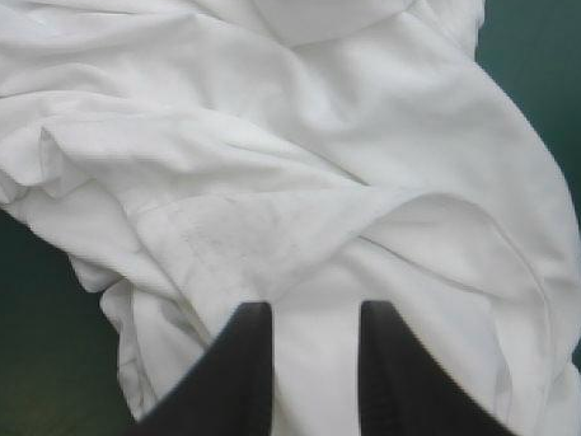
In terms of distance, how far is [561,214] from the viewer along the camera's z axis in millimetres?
294

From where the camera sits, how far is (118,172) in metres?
0.274

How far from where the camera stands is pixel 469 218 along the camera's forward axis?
295 millimetres

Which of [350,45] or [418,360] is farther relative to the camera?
[350,45]

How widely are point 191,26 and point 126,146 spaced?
0.064 metres

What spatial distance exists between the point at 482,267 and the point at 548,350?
1.84 inches

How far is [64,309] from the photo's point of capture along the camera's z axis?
0.292m

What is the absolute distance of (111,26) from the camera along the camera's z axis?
286 millimetres

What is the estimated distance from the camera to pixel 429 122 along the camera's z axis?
29.3cm

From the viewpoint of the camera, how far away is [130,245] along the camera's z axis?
0.924 feet

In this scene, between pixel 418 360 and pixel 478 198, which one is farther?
pixel 478 198

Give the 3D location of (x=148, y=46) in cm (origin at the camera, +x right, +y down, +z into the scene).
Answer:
(-6.5, -7.9, 28.7)

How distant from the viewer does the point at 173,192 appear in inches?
10.93

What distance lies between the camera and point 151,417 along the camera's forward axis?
3.19 inches

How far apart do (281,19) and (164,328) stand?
151mm

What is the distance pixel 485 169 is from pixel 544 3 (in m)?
0.087

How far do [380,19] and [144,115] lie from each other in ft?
0.387

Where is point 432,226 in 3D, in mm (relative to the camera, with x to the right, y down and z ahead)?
(67, 4, 295)

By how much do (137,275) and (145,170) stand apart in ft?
0.149

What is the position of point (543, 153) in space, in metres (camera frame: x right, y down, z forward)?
(0.120, -0.031, 0.293)
